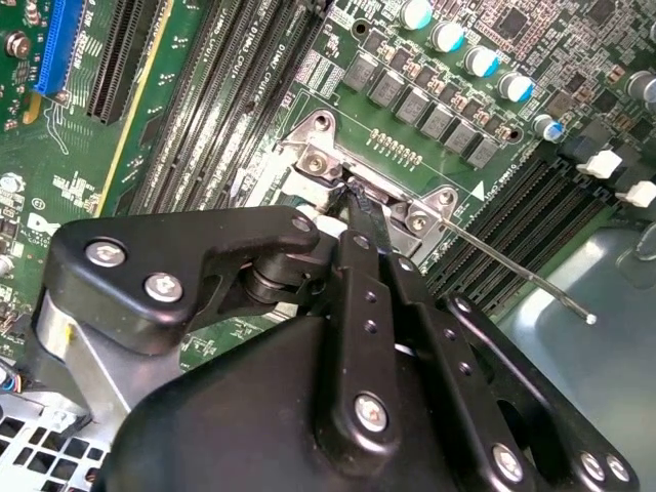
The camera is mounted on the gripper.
Prompt: Depth to the surface at x=383, y=218, please.
Options: 153 millimeters | 78 millimeters
Response: 153 millimeters

Prompt: Please tell me whether the surface at x=378, y=163 or the surface at x=207, y=270 is farther from the camera.
Options: the surface at x=207, y=270 | the surface at x=378, y=163
Response: the surface at x=378, y=163

Prompt: Guess how far the surface at x=182, y=276 is from the lens.
Options: 76 millimeters | 36 millimeters
Response: 76 millimeters

